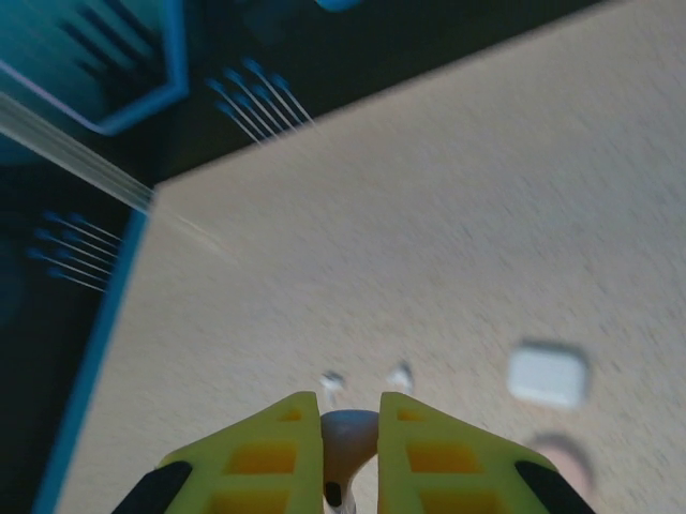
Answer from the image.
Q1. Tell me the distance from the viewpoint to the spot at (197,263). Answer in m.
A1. Its depth is about 0.667 meters.

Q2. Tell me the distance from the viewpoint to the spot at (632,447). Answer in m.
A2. Its depth is about 0.302 meters.

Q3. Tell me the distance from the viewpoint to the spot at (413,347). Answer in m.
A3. Its depth is about 0.422 meters.

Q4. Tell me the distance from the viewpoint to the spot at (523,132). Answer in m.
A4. Its depth is about 0.464 meters.

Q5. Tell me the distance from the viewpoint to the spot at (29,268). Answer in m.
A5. Its depth is about 0.686 meters.

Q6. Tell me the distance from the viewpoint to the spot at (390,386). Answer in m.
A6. Its depth is about 0.416 meters.

